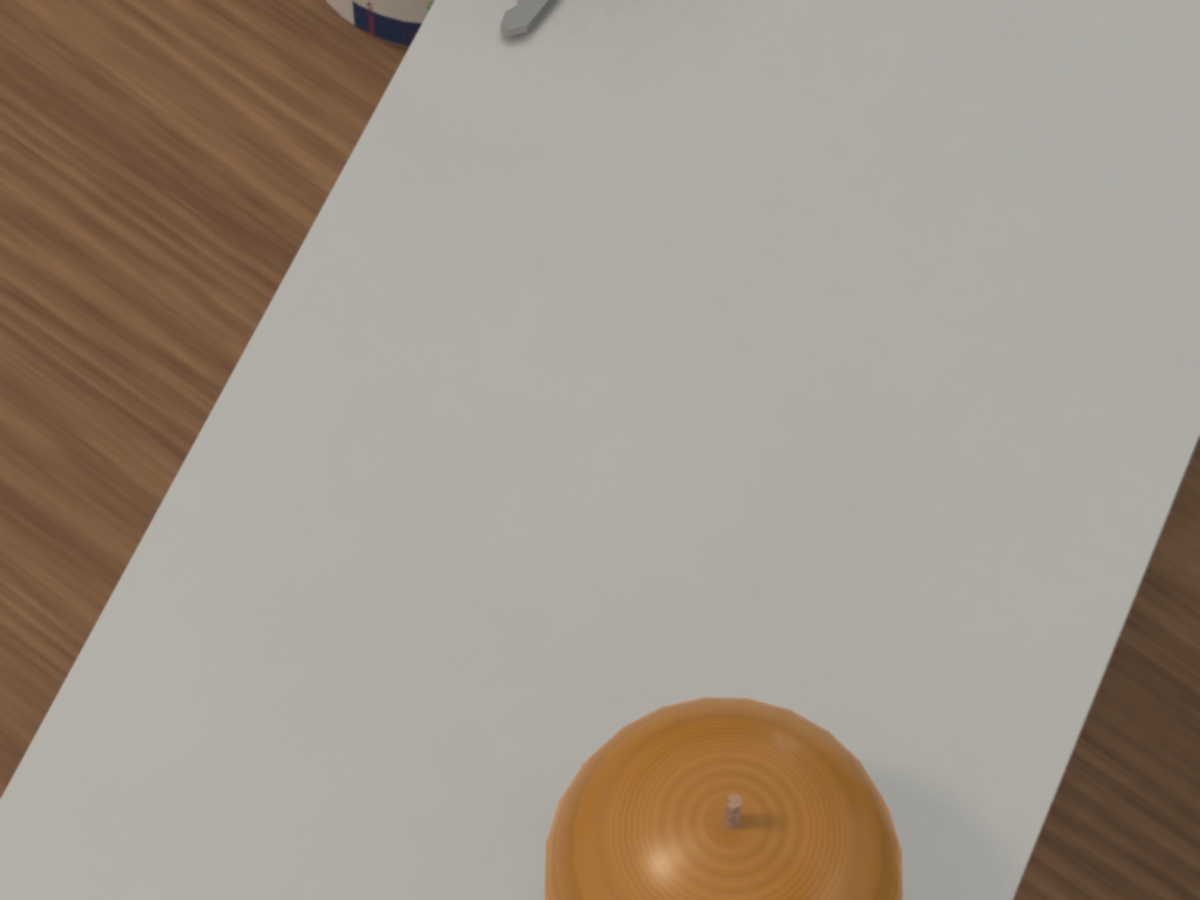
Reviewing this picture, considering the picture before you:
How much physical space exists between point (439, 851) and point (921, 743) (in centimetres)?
8.9

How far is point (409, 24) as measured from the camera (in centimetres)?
92.0

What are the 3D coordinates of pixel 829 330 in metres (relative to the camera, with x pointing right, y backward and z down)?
(0.044, -0.661, -0.023)

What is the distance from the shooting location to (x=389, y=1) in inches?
35.93

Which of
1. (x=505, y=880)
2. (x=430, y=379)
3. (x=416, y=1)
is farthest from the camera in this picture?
(x=416, y=1)

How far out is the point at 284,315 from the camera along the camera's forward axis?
0.660 m

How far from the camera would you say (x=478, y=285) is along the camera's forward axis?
2.178 feet

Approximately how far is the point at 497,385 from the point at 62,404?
0.262 m

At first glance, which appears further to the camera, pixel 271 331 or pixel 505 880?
pixel 271 331

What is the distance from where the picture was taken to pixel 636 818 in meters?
0.563

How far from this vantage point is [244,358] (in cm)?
65.6

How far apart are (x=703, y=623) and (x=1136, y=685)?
0.254m

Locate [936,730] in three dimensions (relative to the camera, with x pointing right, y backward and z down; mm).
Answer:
(61, -626, 51)

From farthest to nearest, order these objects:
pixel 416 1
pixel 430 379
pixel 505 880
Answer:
pixel 416 1 → pixel 430 379 → pixel 505 880

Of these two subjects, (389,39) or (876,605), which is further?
(389,39)

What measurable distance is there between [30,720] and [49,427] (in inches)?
3.14

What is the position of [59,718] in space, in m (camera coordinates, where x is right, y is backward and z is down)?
(-0.097, -0.625, 0.048)

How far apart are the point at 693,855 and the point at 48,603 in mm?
344

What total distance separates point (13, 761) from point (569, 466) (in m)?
0.253

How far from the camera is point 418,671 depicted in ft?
2.066

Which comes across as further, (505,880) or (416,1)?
(416,1)

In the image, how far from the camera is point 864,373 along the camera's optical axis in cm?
65.7

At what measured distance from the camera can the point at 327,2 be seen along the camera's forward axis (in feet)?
3.069
